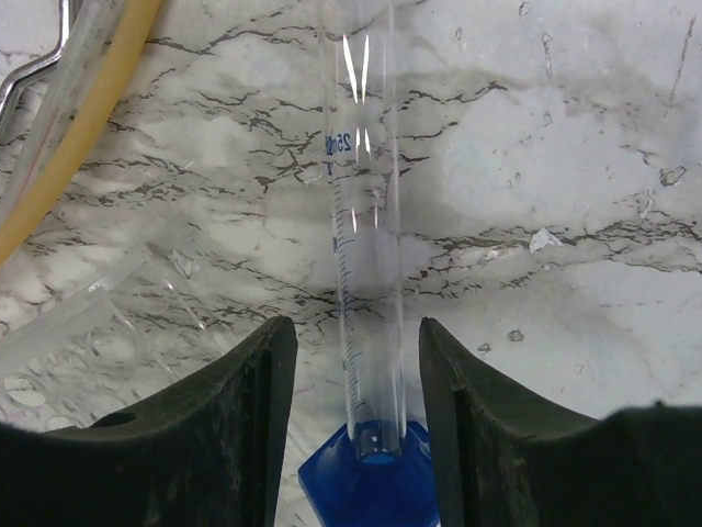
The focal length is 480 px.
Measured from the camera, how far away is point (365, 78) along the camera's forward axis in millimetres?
139

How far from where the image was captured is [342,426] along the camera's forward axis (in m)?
0.18

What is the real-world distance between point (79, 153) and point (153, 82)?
0.03 meters

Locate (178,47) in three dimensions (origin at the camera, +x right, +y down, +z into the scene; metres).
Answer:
(-0.050, -0.063, 0.140)

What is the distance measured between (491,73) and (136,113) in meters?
0.11

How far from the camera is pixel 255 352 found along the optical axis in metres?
0.11

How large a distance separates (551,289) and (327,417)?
99mm

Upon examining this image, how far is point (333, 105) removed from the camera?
0.470 feet

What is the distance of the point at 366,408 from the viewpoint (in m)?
0.17

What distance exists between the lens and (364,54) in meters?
0.14

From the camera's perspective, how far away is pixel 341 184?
0.501 ft

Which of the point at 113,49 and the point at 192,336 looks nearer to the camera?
the point at 113,49

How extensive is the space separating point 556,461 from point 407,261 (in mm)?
119

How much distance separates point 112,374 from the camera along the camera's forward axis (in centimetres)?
19.0

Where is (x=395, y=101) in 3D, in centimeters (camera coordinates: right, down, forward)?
(1.3, -4.8, 14.1)

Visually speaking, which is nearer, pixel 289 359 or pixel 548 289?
pixel 289 359

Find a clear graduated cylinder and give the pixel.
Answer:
(364, 219)

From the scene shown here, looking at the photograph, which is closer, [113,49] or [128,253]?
[113,49]
